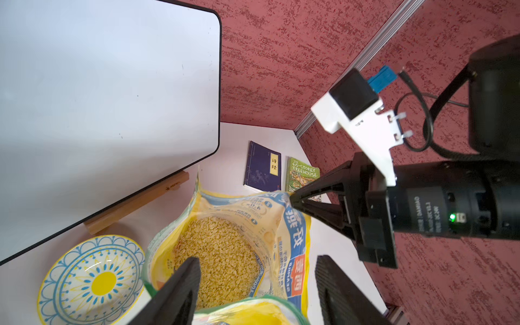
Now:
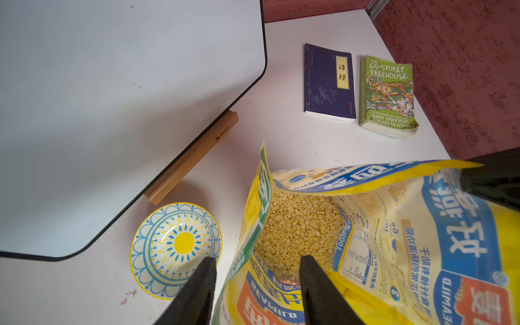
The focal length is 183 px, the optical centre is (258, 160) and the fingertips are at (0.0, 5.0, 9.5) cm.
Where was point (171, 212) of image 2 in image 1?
[103, 245]
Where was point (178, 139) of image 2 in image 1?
[129, 184]
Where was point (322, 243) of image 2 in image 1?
[238, 283]
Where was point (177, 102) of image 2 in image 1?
[144, 153]
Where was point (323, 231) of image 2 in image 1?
[239, 271]
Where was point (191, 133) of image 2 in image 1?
[145, 180]
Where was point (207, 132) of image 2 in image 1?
[160, 182]
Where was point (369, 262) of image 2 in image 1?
[270, 294]
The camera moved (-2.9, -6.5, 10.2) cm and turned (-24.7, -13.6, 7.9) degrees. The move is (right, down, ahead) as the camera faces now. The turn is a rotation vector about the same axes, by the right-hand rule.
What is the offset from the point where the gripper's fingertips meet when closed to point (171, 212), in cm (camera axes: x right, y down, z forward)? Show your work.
In image 1: (103, 245)
Lens distortion: small
Corrected for the turn = (103, 245) rotated by (24.7, 13.6, -7.9) degrees = (182, 168)
Shift in y = 168 - 212 = -44 px
Pixels from centre = 168 - 160 = 8 px
Depth = (focal length * move down - pixels from centre * move ahead) / shift = (183 * (-6.5) - 8 * 10.2) / (-44) = (-1189.5 - 81.6) / (-44) = -1271.1 / (-44) = 28.9 cm
Right of the camera ~ -13.7 cm
Down from the camera ~ 7.7 cm
From the fingertips = (right, down, depth) - fingertips = (-13.7, 7.7, 28.9) - (0.0, 5.0, 9.5) = (-13.7, 2.7, 19.4) cm
Would closing now pinch that exact spot? no
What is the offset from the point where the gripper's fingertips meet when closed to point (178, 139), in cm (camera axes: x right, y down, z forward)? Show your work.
In image 1: (129, 184)
Lens distortion: small, but non-square pixels can throw off triangulation
Depth ~ 27.6 cm
Right of the camera ~ -12.1 cm
Down from the camera ~ -3.0 cm
From the fingertips = (right, down, depth) - fingertips = (-12.1, -3.0, 27.6) - (0.0, 5.0, 9.5) = (-12.1, -8.0, 18.1) cm
Would closing now pinch that exact spot? no
